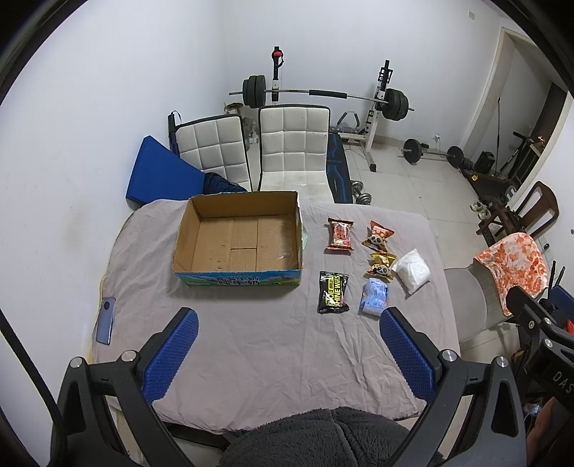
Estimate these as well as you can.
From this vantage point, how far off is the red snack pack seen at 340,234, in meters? 0.663m.
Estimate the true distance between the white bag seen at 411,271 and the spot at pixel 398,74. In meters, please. 2.224m.
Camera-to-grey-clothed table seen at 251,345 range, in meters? 0.504m.
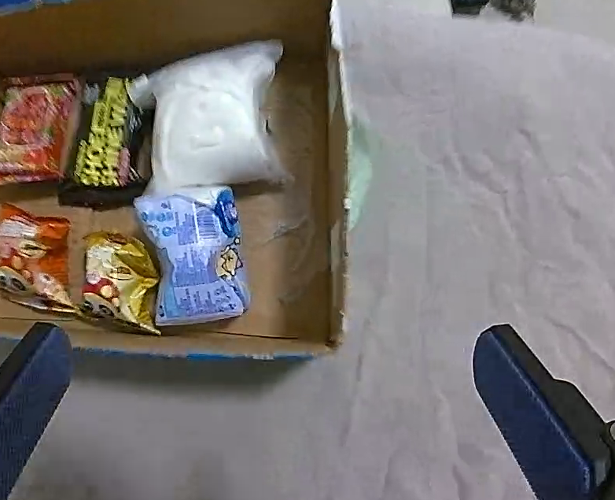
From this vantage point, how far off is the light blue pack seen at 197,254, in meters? 0.314m.
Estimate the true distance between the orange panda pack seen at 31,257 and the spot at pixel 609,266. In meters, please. 0.480m.
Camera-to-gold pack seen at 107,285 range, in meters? 0.321m.
